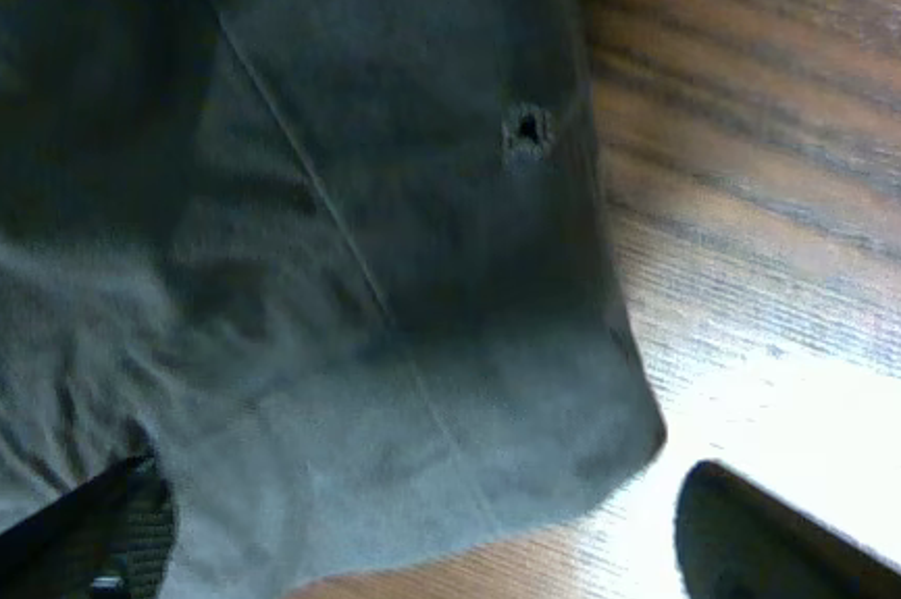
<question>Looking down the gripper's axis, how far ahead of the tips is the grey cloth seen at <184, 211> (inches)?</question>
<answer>0.8 inches.</answer>
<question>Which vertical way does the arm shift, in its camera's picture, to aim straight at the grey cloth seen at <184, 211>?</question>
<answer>Up.</answer>
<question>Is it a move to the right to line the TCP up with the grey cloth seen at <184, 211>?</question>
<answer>No.</answer>
